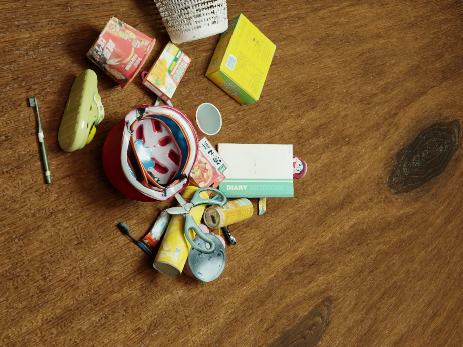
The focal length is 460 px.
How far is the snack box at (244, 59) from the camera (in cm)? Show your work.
Edges: (256, 26), (228, 94)
Actual span across the view ≈ 21.1 cm
Apparent span = √((256 − 228)² + (94 − 26)²) = 74 px
Depth = focal length × actual span ÷ apparent span = 460 × 21.1 ÷ 74 = 131.2 cm
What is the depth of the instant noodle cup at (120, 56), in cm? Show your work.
Edges: (154, 38), (121, 87)
Actual span across the view ≈ 13.4 cm
Apparent span = √((154 − 121)² + (87 − 38)²) = 59 px
Depth = focal length × actual span ÷ apparent span = 460 × 13.4 ÷ 59 = 104.5 cm
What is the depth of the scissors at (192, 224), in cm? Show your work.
Edges: (202, 187), (202, 253)
Actual span across the view ≈ 15.3 cm
Apparent span = 253 − 187 = 66 px
Depth = focal length × actual span ÷ apparent span = 460 × 15.3 ÷ 66 = 106.6 cm
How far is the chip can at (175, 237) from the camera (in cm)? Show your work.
Edges: (197, 187), (164, 274)
Actual span across the view ≈ 22.1 cm
Apparent span = √((197 − 164)² + (274 − 187)²) = 93 px
Depth = focal length × actual span ÷ apparent span = 460 × 22.1 ÷ 93 = 109.3 cm
